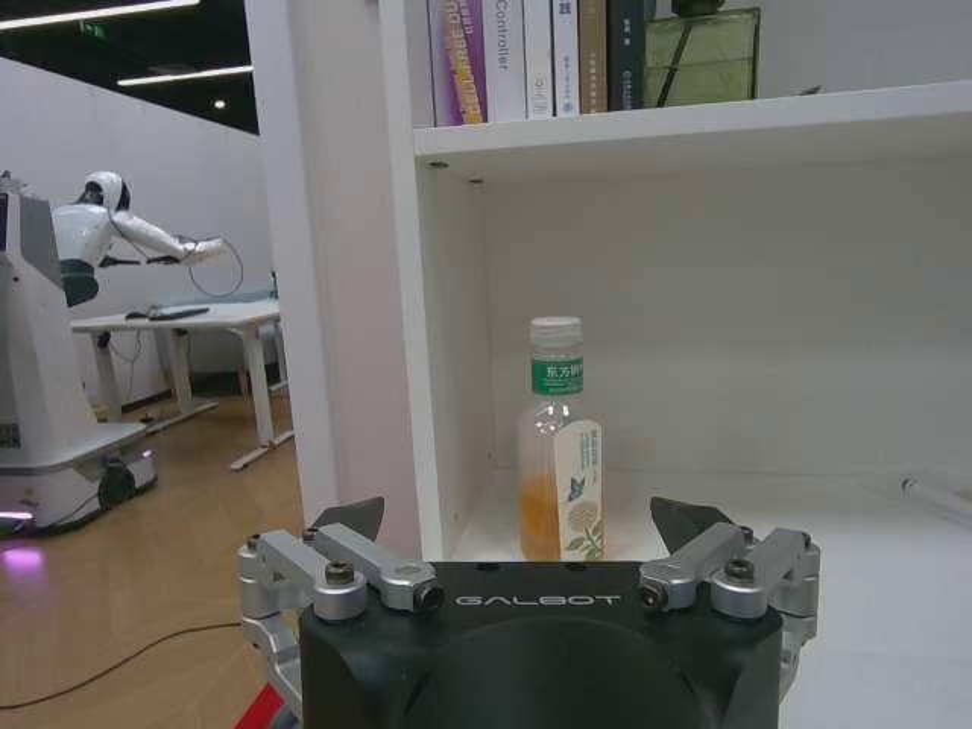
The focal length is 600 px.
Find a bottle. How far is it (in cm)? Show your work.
Position in the image: (562, 515)
Endpoints: (518, 439), (601, 438)
Size in pixels = √((601 − 518)² + (439 − 438)²) = 83 px
Actual size ≈ 6.5 cm
Distance from the camera = focal length × actual size ÷ size in pixels = 600 × 6.5 ÷ 83 = 47.0 cm
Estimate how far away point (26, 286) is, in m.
2.116
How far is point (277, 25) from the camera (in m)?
0.660
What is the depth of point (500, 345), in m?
0.686
